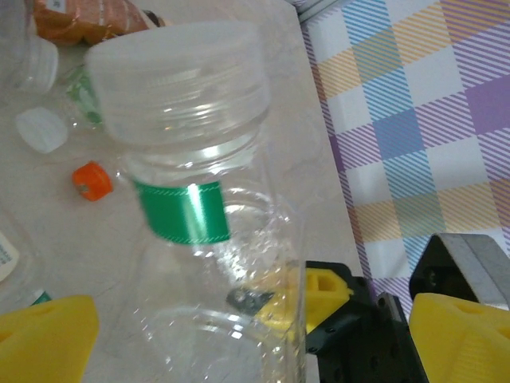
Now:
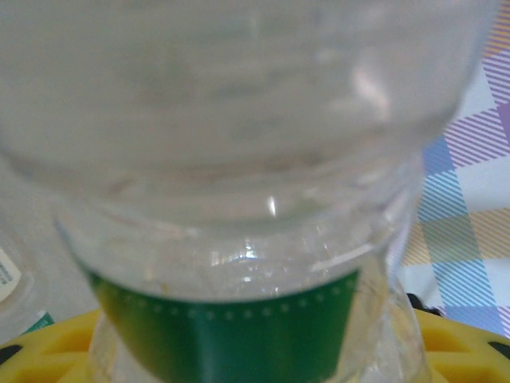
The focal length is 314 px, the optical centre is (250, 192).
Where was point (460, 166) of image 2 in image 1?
[430, 146]
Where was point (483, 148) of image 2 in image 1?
[450, 130]
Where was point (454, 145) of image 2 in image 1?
[424, 126]
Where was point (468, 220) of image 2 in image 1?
[436, 197]
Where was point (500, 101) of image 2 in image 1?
[466, 85]
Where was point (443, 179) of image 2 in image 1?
[414, 159]
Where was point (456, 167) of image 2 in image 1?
[426, 148]
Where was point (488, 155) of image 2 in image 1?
[454, 136]
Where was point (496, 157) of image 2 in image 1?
[462, 138]
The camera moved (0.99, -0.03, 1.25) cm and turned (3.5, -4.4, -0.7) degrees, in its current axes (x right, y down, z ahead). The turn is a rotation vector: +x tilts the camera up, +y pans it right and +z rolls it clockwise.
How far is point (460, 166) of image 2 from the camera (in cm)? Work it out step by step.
Match in image 1: (430, 146)
Lens distortion: small
Without the rotation = (430, 146) rotated by (-3.5, 4.4, 0.7) degrees = (463, 166)
Disparity in x = 463 - 460 = 3 px, too small to triangulate
Estimated depth ≈ 58.7 cm
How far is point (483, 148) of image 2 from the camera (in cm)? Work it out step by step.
Match in image 1: (450, 130)
Lens distortion: small
Without the rotation = (450, 130) rotated by (-3.5, 4.4, 0.7) degrees = (484, 150)
Disparity in y = 150 - 148 = 2 px, too small to triangulate
Estimated depth ≈ 56.2 cm
